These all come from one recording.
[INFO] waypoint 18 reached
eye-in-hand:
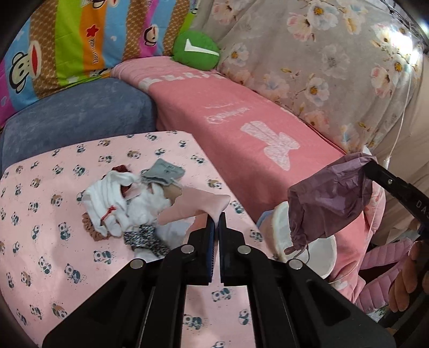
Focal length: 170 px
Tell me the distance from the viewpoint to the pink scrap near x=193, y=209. 12.6 cm.
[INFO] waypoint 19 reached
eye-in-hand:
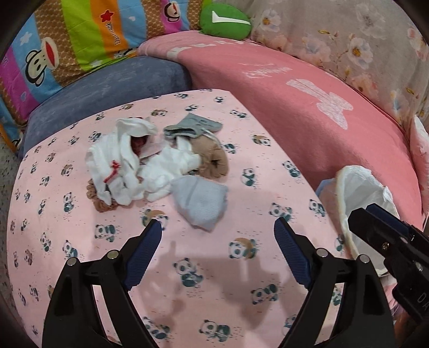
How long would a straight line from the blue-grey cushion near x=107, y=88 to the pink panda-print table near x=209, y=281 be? 61.2 cm.
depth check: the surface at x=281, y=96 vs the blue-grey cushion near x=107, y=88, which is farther The blue-grey cushion near x=107, y=88.
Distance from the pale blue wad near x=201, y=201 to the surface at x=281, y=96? 33.8 cm.
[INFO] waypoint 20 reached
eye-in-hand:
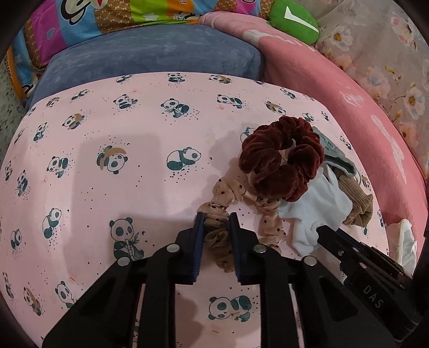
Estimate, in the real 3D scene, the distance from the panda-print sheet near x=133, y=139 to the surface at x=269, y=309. 16.7 cm.
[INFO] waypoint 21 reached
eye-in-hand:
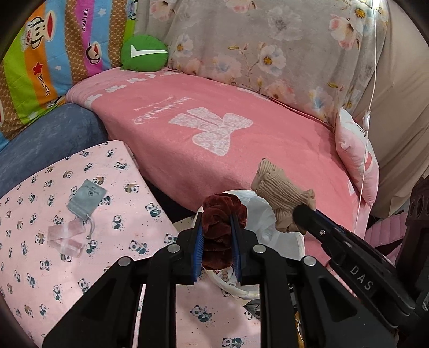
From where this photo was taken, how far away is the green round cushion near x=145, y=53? 80.0 cm.
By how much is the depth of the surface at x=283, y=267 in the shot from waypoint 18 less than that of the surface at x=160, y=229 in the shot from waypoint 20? 4.5 cm.
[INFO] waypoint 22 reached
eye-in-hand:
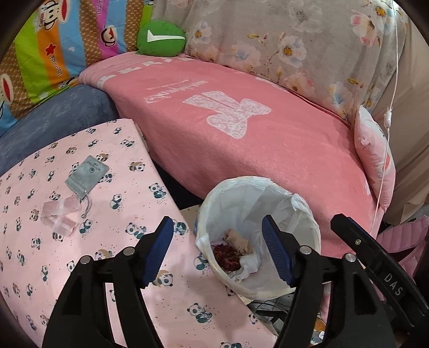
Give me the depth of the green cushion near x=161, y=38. 75.6 cm.
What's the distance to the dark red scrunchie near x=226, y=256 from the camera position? 39.6 cm.
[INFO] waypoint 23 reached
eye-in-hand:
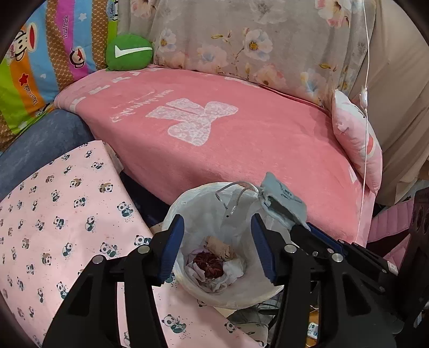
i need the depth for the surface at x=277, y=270 6.8 cm.
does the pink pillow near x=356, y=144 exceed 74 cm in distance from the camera No.
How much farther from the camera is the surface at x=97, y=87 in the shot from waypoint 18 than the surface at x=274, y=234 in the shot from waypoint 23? 45.8 cm.
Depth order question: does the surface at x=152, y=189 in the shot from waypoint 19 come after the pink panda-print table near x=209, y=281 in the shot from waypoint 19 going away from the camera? Yes.
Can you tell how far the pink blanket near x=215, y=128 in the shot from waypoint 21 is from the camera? 50.3 cm.
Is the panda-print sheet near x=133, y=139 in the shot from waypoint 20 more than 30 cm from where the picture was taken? No.
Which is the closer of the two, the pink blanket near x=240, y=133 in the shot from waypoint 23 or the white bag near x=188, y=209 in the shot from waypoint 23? The white bag.
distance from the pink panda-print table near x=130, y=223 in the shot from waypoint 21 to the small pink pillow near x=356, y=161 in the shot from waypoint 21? 74.6 cm.
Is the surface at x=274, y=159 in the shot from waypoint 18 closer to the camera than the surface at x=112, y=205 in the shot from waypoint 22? No.
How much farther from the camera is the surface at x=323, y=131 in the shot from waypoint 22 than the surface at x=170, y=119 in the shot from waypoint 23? 9.9 cm.
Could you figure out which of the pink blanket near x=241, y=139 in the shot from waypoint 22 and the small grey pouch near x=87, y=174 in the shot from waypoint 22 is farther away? The pink blanket.
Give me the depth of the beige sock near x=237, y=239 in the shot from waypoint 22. 42.8 cm.
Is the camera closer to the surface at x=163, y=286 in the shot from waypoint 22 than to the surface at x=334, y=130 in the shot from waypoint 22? Yes.
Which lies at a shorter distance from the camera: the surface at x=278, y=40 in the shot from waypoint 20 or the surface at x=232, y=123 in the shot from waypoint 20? The surface at x=232, y=123 in the shot from waypoint 20.
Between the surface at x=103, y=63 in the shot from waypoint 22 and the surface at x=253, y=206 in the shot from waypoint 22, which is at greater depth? The surface at x=103, y=63 in the shot from waypoint 22.
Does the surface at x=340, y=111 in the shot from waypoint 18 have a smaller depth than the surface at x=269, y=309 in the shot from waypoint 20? No.
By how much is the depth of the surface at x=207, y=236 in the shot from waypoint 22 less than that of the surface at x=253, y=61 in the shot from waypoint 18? 63.0 cm.
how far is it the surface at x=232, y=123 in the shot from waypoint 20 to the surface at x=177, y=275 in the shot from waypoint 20 16.3 cm.
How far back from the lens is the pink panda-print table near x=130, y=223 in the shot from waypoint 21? 28.7 cm.
